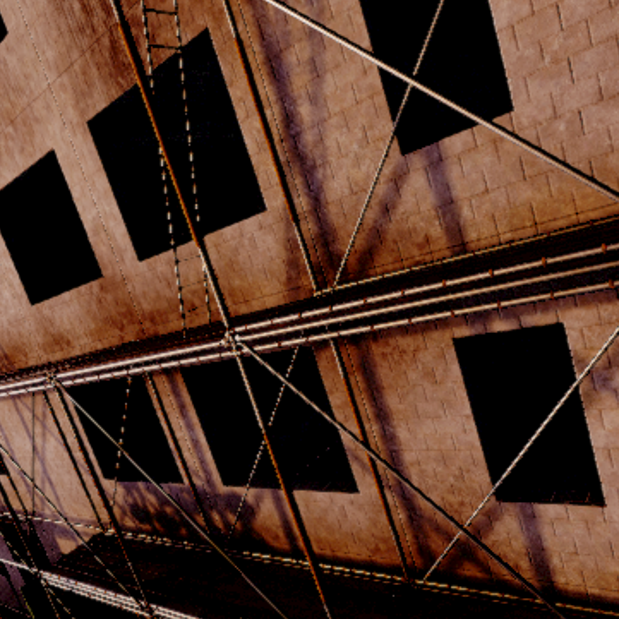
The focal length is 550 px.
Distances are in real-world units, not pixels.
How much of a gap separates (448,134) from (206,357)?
6.49 m

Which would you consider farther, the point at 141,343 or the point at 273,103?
the point at 141,343

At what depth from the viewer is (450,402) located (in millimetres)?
6185

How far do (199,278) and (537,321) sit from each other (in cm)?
477

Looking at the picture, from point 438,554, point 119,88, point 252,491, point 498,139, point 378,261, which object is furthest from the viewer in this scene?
point 252,491

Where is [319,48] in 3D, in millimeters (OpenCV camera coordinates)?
(109, -2695, 5997)

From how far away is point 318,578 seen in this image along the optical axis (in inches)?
225

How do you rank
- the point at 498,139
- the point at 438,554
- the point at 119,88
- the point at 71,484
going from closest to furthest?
the point at 498,139 < the point at 438,554 < the point at 119,88 < the point at 71,484

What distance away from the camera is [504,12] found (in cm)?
487

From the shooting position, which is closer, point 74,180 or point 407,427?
point 407,427

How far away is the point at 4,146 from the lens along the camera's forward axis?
10.2m

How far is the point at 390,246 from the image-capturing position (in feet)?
20.1

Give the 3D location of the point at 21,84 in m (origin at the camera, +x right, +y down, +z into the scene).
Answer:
(-4.69, -3.60, 9.36)

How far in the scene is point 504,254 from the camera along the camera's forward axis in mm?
4886

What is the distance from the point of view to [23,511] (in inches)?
606

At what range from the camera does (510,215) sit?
5.27m

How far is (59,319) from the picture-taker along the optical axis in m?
10.9

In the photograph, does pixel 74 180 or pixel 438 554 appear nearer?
pixel 438 554

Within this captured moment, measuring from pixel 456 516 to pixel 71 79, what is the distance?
27.1 feet

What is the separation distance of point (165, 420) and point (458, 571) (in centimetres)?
525

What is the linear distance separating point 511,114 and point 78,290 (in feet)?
26.5

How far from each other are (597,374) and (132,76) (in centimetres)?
688

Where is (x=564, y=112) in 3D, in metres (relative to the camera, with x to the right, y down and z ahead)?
(2.17, -1.65, 4.78)
